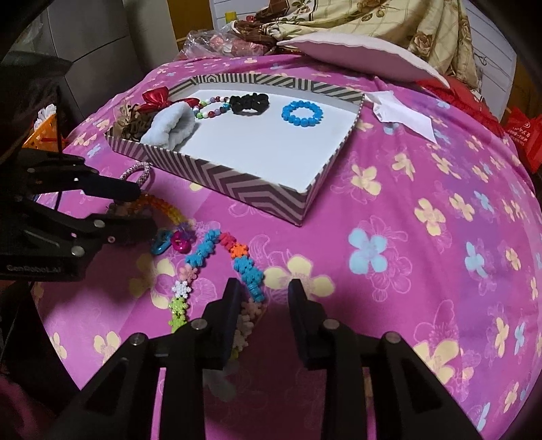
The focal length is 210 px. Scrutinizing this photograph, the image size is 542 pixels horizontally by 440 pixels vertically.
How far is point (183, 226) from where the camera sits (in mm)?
154

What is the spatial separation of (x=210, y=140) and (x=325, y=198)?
0.154 meters

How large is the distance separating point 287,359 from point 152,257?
0.410 ft

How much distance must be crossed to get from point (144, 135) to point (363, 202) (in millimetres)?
243

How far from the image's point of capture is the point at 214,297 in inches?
5.12

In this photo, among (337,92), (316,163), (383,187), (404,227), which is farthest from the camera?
(337,92)

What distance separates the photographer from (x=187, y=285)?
0.133m

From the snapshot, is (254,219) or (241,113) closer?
(254,219)

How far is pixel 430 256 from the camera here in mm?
124

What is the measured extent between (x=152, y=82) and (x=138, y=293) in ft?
2.342

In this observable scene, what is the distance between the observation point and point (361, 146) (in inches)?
7.90

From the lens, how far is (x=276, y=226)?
0.155 meters

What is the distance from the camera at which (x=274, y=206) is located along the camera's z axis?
14.7cm

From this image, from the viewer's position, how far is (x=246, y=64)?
0.470 meters

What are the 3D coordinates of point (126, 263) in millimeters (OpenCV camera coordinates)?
(-115, 27, 149)

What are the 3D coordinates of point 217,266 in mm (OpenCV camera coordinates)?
(-31, 25, 142)

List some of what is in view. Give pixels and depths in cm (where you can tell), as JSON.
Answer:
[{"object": "black scrunchie", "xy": [249, 101], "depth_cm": 24.7}, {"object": "orange basket", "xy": [44, 132]}, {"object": "flower-bead necklace", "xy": [220, 264]}, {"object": "striped tray", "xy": [244, 189], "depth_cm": 14.9}, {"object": "pink pillow", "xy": [358, 50]}, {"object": "patterned blanket", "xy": [372, 20]}]

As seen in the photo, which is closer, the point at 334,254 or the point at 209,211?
the point at 334,254
